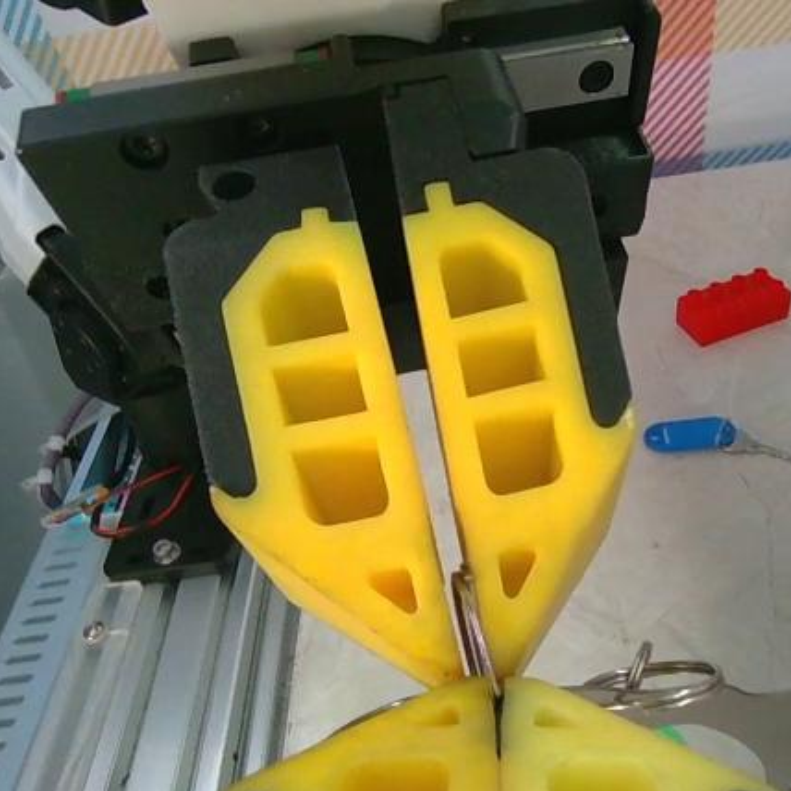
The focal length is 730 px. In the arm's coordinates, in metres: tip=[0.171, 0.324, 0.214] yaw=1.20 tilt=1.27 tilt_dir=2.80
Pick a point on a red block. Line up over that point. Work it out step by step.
Red block: at (734, 307)
Where the gripper would land: (498, 719)
Offset right in the picture ~ 0.135 m
Offset up in the picture ~ 0.340 m
Picture right, in the arm's axes = (cos(yaw), sin(yaw)) = (cos(1.20), sin(1.20)) = (0.362, 0.932)
Picture up, in the arm's axes = (-sin(yaw), cos(yaw)) = (-0.932, 0.362)
Move = offset right * picture right + offset up * picture up = 0.135 * (0.362, 0.932) + 0.340 * (-0.932, 0.362) = (-0.268, 0.249) m
New position = tip + move = (0.171, 0.324) + (-0.268, 0.249) = (-0.097, 0.573) m
Length of the move = sqrt((-0.268)**2 + 0.249**2) = 0.366 m
Already lined up (within 0.02 m)? 0.366 >= 0.02, so no
